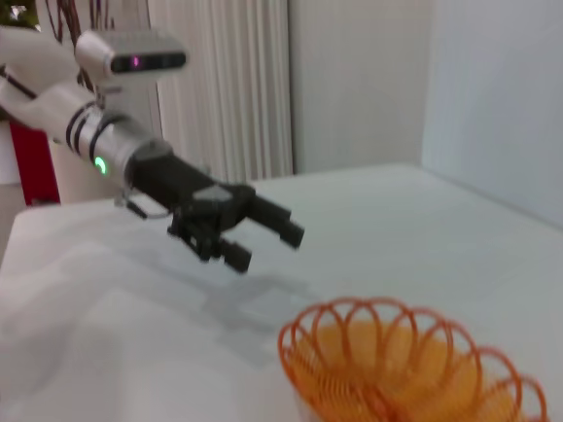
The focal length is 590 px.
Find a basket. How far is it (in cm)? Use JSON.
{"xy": [411, 384], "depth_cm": 38.9}
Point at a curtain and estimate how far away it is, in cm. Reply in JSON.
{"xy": [232, 87], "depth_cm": 159.5}
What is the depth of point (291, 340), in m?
0.399
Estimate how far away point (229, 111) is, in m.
1.621
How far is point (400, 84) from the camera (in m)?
1.120
